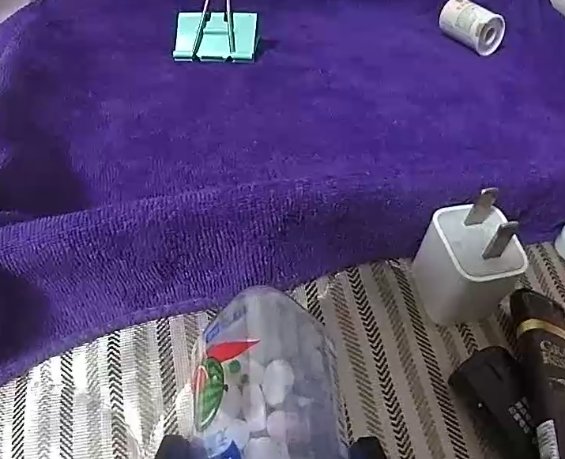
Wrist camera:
the small white roll @ (472, 24) or the dark tube @ (563, 410) nearer to camera
[A] the small white roll
[B] the dark tube
B
Order the purple towel @ (278, 157) and the white charger plug @ (468, 268) by distance to the camera: which is closest?
[A] the white charger plug
[B] the purple towel
A
Compute the depth of the teal binder clip @ (216, 32) in camera coordinates.
[A] 7.6 cm
[B] 23.5 cm
[C] 4.3 cm
[D] 13.3 cm
B
